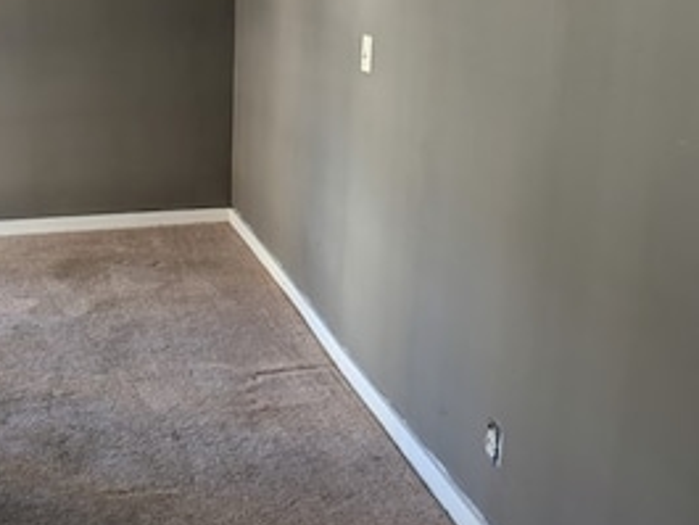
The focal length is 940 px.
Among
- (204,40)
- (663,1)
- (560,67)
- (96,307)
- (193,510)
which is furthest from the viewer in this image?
(204,40)

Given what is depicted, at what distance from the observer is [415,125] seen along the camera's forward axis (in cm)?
271

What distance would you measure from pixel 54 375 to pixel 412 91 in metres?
1.61

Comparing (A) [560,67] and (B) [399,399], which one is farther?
(B) [399,399]

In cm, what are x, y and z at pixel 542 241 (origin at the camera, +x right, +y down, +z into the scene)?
(42, -5, 213)

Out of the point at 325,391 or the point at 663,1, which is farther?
the point at 325,391

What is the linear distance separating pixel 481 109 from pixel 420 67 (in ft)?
1.22

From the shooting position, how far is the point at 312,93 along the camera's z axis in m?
3.61

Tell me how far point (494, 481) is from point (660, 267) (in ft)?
2.90

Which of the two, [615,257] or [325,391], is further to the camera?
[325,391]

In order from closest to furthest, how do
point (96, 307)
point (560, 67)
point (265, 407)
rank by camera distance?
1. point (560, 67)
2. point (265, 407)
3. point (96, 307)

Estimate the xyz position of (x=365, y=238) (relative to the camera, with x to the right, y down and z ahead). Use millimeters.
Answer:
(47, -87, 3180)

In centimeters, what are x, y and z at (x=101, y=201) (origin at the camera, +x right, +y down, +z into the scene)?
(-131, -32, 483)

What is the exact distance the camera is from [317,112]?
3.57 m

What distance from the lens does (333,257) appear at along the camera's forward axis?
3518 mm

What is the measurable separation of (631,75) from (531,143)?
0.38 meters

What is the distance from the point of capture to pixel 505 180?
2255mm

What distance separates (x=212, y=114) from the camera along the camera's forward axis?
4.87 m

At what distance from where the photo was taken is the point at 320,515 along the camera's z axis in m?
2.61

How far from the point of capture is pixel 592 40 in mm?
1875

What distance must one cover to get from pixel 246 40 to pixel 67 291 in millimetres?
1519

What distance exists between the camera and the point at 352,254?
3.32 m

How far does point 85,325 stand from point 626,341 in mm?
2392
